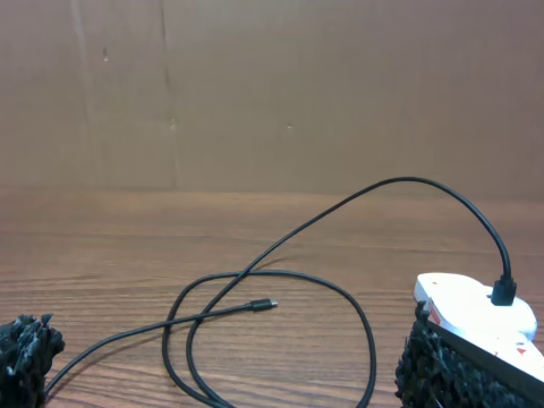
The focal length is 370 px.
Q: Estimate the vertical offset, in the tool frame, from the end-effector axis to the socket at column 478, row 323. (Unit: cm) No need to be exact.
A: 13 down
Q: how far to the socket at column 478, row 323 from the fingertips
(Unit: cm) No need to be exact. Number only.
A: 27
